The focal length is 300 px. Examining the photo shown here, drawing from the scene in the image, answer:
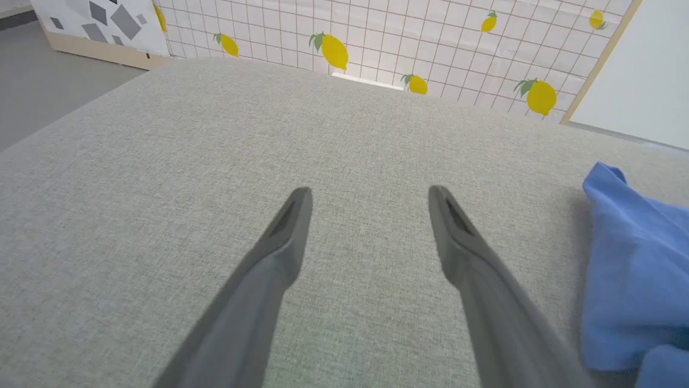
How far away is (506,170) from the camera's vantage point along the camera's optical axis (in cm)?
24.1

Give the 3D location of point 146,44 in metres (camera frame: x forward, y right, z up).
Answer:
(0.971, -0.660, 0.499)

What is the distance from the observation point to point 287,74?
35.8cm

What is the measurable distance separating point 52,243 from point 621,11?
0.980 metres

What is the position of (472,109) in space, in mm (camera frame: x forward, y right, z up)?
(337, 152, 100)

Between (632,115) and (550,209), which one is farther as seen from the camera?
(632,115)

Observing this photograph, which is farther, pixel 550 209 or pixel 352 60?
pixel 352 60

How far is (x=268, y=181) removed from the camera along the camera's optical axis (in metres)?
0.211

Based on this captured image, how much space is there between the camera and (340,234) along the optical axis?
0.602 ft

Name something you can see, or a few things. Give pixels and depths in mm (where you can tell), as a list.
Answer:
- blue sleeve (657, 283)
- lemon-patterned panel (396, 21): 717 mm

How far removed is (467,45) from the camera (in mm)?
711

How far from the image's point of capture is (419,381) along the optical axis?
5.26 inches

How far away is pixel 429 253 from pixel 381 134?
0.413ft

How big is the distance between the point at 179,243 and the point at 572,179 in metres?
0.299

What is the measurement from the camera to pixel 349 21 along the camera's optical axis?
74.8 cm

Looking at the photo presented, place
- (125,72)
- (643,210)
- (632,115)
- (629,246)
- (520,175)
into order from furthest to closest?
(125,72) > (632,115) > (520,175) > (643,210) > (629,246)

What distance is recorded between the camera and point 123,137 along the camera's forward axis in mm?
243

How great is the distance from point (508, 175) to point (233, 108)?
0.254 m
